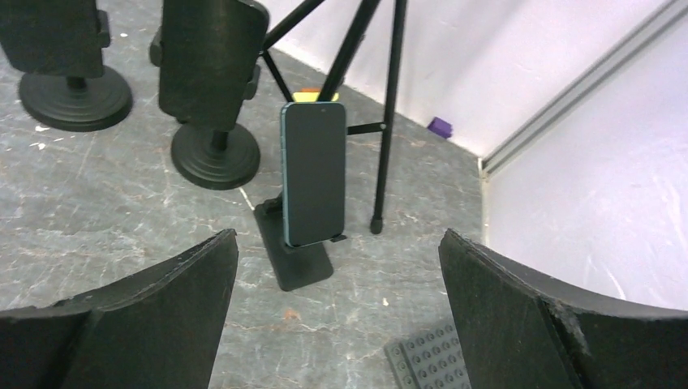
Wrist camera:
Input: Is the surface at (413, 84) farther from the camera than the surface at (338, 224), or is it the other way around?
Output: surface at (413, 84)
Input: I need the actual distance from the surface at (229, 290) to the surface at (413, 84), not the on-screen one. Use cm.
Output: 60.0
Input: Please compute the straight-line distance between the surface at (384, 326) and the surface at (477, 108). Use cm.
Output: 44.8
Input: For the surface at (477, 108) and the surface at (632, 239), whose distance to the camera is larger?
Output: surface at (477, 108)
